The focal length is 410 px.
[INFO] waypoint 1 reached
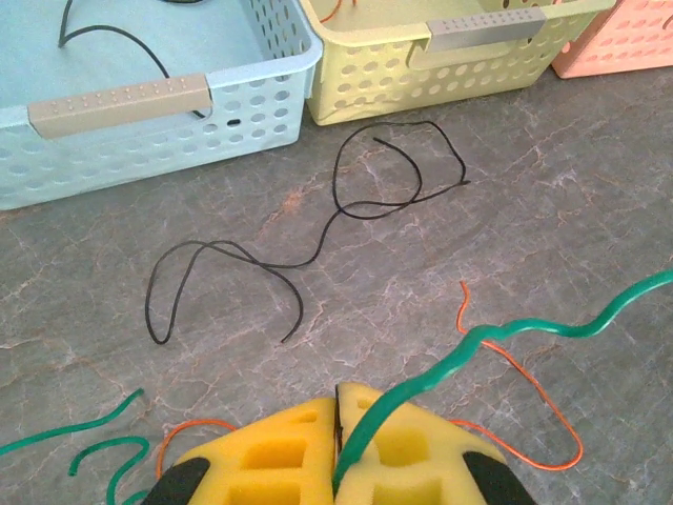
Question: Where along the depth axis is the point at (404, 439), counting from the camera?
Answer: approximately 2.8 inches

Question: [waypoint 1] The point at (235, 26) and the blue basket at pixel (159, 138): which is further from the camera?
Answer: the point at (235, 26)

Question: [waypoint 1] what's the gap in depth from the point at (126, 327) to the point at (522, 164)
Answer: approximately 3.1 inches

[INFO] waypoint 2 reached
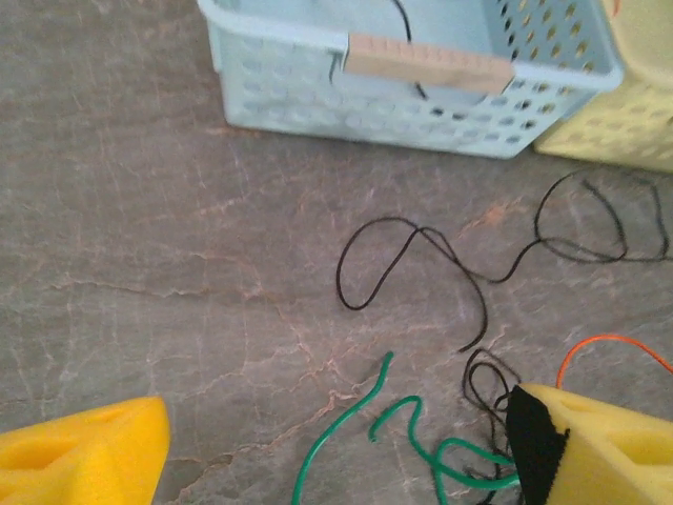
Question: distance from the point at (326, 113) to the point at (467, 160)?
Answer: approximately 4.1 inches

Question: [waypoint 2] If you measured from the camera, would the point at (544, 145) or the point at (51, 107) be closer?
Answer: the point at (51, 107)

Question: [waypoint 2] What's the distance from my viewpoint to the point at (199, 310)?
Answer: approximately 8.2 inches

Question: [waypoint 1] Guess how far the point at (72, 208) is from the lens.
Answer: approximately 10.1 inches

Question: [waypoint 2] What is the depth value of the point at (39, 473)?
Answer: approximately 2.4 inches

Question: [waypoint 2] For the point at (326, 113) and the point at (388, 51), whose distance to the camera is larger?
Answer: the point at (326, 113)

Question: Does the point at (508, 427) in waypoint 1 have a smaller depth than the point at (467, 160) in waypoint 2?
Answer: yes

